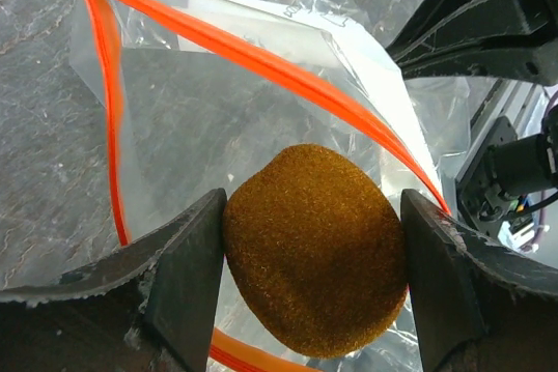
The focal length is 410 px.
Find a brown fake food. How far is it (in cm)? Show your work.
Position in the image: (315, 236)
Endpoints: (254, 175), (382, 331)
Span in pixels = √((382 - 254)² + (331 - 175)²) = 202 px
Real span ≈ 6.2 cm
Distance = focal length × real span / span in pixels = 410 × 6.2 / 202 = 12.6 cm
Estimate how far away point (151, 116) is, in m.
0.240
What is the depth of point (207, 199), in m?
0.133
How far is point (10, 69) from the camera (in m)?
0.200
